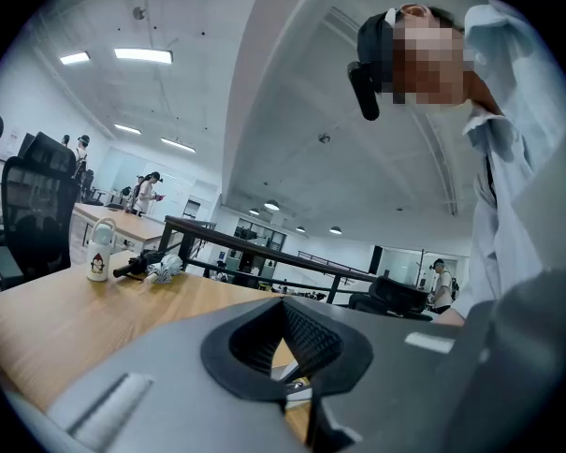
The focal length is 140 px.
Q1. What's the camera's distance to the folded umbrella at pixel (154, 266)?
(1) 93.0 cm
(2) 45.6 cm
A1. (2)

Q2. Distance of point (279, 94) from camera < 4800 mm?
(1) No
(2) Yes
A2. (2)

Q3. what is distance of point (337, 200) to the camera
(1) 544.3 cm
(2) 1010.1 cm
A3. (1)

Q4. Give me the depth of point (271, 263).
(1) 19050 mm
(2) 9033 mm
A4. (2)

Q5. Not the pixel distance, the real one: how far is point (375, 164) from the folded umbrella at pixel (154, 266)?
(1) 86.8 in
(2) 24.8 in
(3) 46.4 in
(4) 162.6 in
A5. (4)

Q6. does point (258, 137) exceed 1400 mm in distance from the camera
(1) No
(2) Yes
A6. (2)

